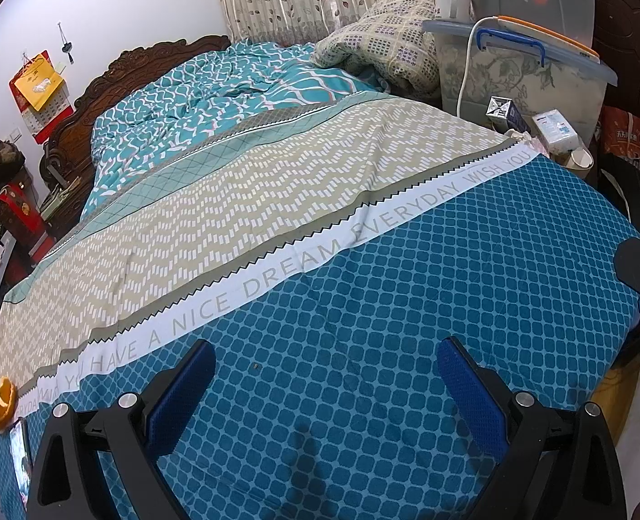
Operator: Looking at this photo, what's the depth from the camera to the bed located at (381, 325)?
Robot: 7.6 inches
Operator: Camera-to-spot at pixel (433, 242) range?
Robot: 9.3 inches
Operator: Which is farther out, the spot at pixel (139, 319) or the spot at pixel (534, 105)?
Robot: the spot at pixel (534, 105)
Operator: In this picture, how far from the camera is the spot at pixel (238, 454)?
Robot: 5.8 inches
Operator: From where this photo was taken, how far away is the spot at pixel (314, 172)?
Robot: 14.4 inches
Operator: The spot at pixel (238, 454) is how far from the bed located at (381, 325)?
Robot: 5.4 inches
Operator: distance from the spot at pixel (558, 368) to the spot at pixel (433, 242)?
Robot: 6.1 inches
